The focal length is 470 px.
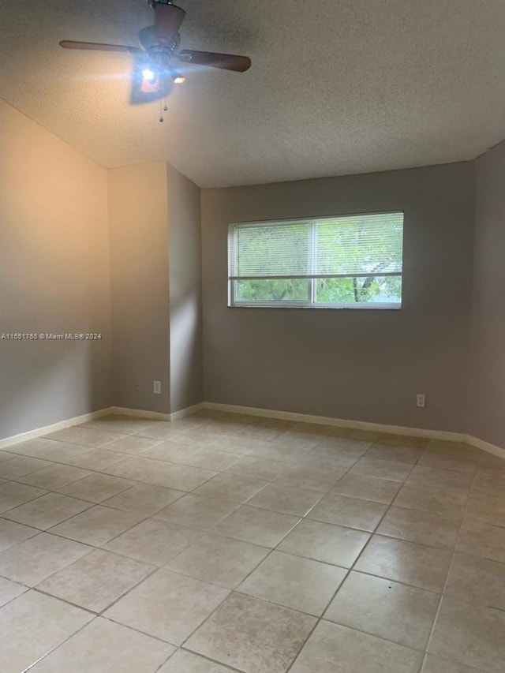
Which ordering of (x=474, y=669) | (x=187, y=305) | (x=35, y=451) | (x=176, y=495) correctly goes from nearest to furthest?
(x=474, y=669) → (x=176, y=495) → (x=35, y=451) → (x=187, y=305)

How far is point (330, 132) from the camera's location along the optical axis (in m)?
3.51

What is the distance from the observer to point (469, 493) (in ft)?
9.49

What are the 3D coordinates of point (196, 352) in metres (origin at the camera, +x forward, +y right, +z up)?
(4.86, -0.58, -0.16)

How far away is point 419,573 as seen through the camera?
2.07 m

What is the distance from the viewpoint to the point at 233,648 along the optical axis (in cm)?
162

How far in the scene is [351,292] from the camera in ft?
13.9

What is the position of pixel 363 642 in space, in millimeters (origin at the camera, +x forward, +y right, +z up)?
(1651, 388, -1071)

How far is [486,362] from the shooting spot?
367 centimetres

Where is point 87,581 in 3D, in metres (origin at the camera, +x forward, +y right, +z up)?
(2.01, -0.70, -1.04)

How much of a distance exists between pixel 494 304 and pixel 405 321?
27.8 inches

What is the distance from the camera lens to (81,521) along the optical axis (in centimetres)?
253

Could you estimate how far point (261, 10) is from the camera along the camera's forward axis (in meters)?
2.43

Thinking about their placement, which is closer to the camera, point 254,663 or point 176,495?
point 254,663

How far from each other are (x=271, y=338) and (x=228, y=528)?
2.38 m

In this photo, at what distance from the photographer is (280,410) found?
4.65 metres

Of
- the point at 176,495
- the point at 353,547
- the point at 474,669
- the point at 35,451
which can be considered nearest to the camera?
the point at 474,669

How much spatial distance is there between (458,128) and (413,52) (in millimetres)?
901

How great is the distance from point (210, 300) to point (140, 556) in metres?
3.02

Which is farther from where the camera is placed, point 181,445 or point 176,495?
point 181,445

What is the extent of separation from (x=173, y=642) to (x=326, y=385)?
2987mm

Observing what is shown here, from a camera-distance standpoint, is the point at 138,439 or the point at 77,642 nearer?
the point at 77,642

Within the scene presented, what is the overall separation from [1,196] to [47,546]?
267cm
